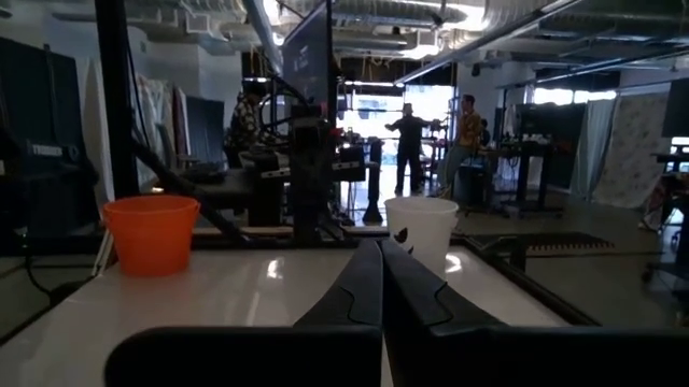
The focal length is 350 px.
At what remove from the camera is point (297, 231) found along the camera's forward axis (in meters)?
0.771

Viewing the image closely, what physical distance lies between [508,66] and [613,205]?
268.9cm

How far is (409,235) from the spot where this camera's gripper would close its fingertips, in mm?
557

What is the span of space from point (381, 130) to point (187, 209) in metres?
4.891

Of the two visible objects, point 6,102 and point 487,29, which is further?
point 487,29

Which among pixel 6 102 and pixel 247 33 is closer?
pixel 6 102

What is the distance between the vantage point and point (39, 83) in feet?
8.822

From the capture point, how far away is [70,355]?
390mm

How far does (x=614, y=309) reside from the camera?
7.306 feet

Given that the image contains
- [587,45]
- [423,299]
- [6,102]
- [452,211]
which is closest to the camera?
[423,299]

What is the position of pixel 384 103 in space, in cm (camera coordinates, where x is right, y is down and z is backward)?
(57.1, -141.1, -539.0)

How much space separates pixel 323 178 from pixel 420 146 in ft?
15.445

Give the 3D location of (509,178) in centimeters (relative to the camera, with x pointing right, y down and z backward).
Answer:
(231.3, -23.5, -498.7)

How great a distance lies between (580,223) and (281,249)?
4650 mm

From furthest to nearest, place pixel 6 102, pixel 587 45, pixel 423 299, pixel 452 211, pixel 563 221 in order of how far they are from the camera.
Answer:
pixel 587 45, pixel 563 221, pixel 6 102, pixel 452 211, pixel 423 299

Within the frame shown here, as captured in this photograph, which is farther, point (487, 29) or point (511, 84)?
point (511, 84)

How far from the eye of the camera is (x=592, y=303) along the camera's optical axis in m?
2.302

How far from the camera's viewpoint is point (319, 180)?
58.3 centimetres

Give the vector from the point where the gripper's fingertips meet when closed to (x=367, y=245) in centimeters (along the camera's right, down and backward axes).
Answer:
(-0.5, -0.4, 0.8)

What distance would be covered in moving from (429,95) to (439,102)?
0.699 feet

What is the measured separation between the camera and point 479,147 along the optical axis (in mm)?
4820

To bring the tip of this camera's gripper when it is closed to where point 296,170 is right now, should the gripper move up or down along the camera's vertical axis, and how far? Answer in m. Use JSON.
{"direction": "up", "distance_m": 0.060}

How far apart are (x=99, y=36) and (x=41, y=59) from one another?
298.9 cm

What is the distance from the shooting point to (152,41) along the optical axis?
485.5 cm

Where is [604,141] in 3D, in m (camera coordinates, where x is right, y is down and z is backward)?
(3.902, -0.824, -5.274)

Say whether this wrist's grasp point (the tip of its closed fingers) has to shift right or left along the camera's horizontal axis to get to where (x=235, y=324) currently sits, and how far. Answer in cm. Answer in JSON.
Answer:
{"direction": "left", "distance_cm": 16.1}

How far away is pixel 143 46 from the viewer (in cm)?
475.3
